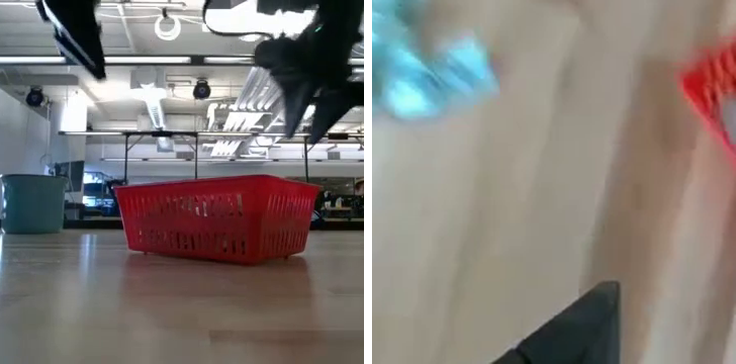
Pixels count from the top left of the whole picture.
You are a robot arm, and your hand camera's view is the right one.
In this photo, does the spot at pixel [599, 110] lie less than 78 cm from the point the shot was taken from? Answer yes or no.
Yes
In this photo, does the spot at pixel [633, 200] lie less than 70 cm from the point the shot was taken from? Answer yes or no.
Yes
In this photo, does the spot at pixel [517, 97] lie less than 14 cm from the point the shot was taken from? Answer yes or no.
No
In this photo, does the spot at pixel [572, 179] lie less than 40 cm from the point the shot was taken from? Answer yes or no.
Yes
In this photo, does the spot at pixel [628, 336] lie less than 20 cm from the point the shot was taken from? Answer yes or no.
No
In this photo, does the spot at pixel [399, 325] lie less than 10 cm from the point the shot was taken from? Answer yes or no.
No
From this vantage point, how far off is the spot at pixel [505, 171], in centimetres? Digits only.
32.2
